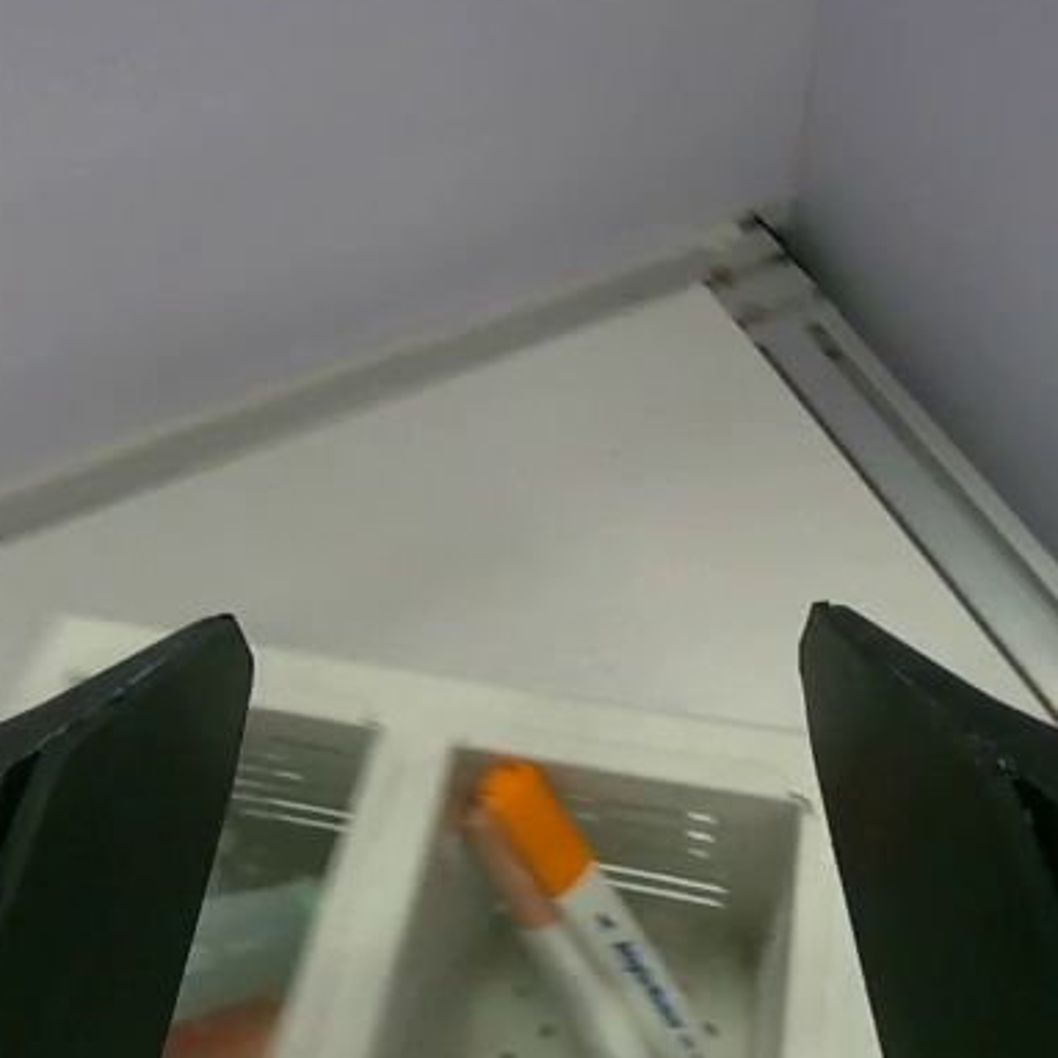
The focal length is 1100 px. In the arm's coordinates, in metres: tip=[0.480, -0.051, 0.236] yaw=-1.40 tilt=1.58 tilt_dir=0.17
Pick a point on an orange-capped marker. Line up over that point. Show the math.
Orange-capped marker: at (625, 935)
Going straight down, the gripper lands at: (571, 896)
Gap right in the picture ~ 0.011 m
Gap up in the picture ~ -0.003 m
Picture right, in the arm's axes = (cos(yaw), sin(yaw)) = (cos(-1.40), sin(-1.40)) = (0.170, -0.985)
Picture up, in the arm's axes = (-sin(yaw), cos(yaw)) = (0.985, 0.170)
Move = gap right * picture right + gap up * picture up = 0.011 * (0.170, -0.985) + (-0.003) * (0.985, 0.170) = (-0.001, -0.011) m
New position = tip + move = (0.480, -0.051) + (-0.001, -0.011) = (0.479, -0.062) m
Distance to move = sqrt((-0.001)**2 + (-0.011)**2) = 0.011 m
Lined up already (within 0.02 m)? 0.011 < 0.02, so yes
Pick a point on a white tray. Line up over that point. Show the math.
White tray: at (819, 935)
Going straight down, the gripper lands at: (571, 896)
Gap right in the picture ~ 0.046 m
Gap up in the picture ~ -0.014 m
Picture right, in the arm's axes = (cos(yaw), sin(yaw)) = (cos(-1.40), sin(-1.40)) = (0.170, -0.985)
Picture up, in the arm's axes = (-sin(yaw), cos(yaw)) = (0.985, 0.170)
Move = gap right * picture right + gap up * picture up = 0.046 * (0.170, -0.985) + (-0.014) * (0.985, 0.170) = (-0.006, -0.048) m
New position = tip + move = (0.480, -0.051) + (-0.006, -0.048) = (0.474, -0.099) m
Distance to move = sqrt((-0.006)**2 + (-0.048)**2) = 0.048 m
Lined up already (within 0.02 m)? 0.048 >= 0.02, so no
